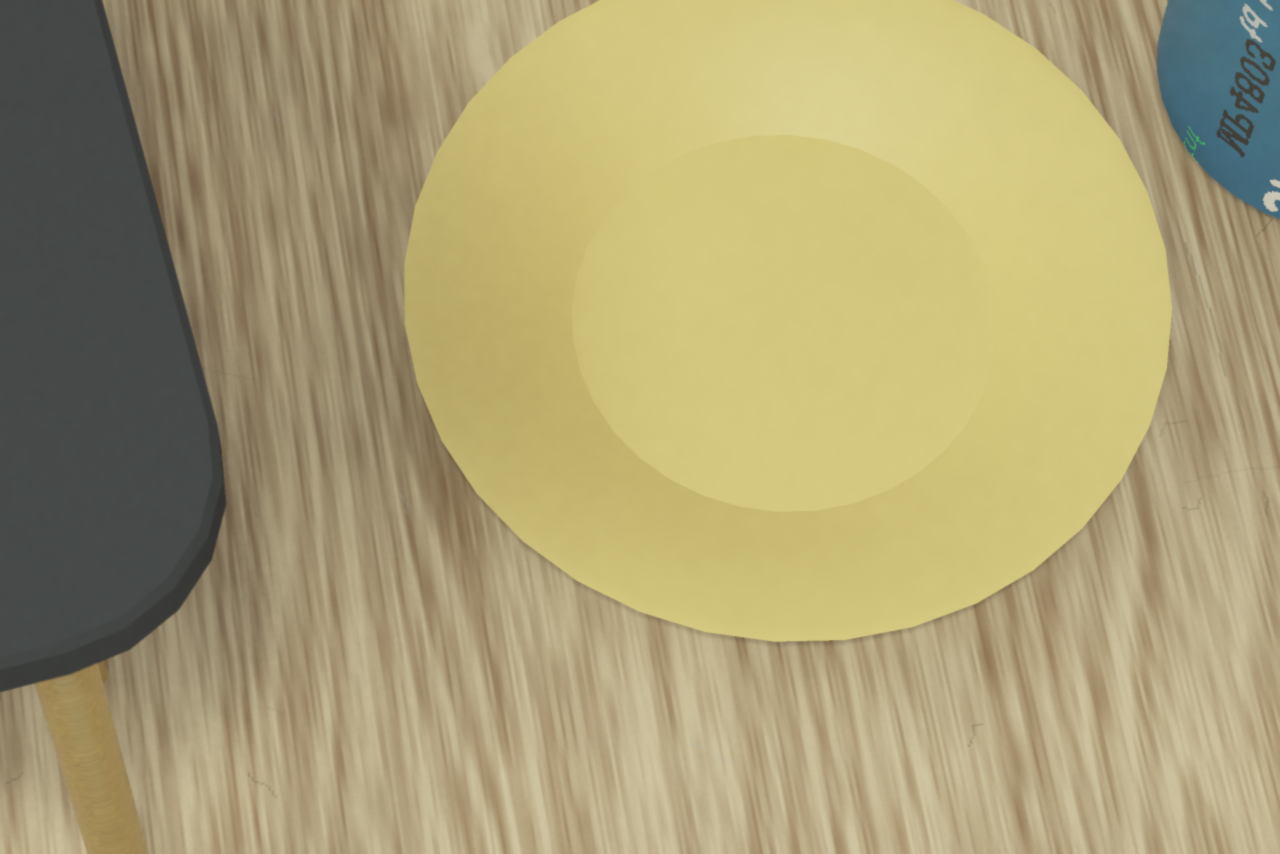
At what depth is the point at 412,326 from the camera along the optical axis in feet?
2.502

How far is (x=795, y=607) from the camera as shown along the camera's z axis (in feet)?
2.429

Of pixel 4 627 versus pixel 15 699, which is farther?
pixel 15 699

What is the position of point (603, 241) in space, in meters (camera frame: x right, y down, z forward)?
(-0.008, -0.038, 0.788)

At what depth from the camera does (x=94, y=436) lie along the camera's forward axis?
0.418 metres

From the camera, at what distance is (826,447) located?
0.769 meters

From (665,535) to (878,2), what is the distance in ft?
0.424

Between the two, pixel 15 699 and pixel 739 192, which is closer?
pixel 15 699

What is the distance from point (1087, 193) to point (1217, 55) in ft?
0.133

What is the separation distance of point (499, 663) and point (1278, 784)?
0.155 meters

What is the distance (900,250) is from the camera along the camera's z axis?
2.589 ft

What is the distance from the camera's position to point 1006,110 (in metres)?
0.793

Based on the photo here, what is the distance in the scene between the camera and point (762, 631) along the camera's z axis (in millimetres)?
736

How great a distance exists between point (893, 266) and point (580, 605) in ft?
0.325

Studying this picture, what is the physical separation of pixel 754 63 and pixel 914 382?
0.078 metres

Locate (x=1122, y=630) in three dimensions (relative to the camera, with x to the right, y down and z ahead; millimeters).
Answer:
(96, 41, 758)

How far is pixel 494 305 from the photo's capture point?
2.533 feet

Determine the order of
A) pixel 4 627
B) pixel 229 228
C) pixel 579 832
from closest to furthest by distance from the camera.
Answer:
pixel 4 627 < pixel 579 832 < pixel 229 228

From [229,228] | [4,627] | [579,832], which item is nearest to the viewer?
[4,627]

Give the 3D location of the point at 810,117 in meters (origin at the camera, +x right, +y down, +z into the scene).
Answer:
(0.036, -0.065, 0.800)

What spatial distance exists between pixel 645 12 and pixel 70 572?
406 millimetres

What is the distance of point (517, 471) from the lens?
75.2cm
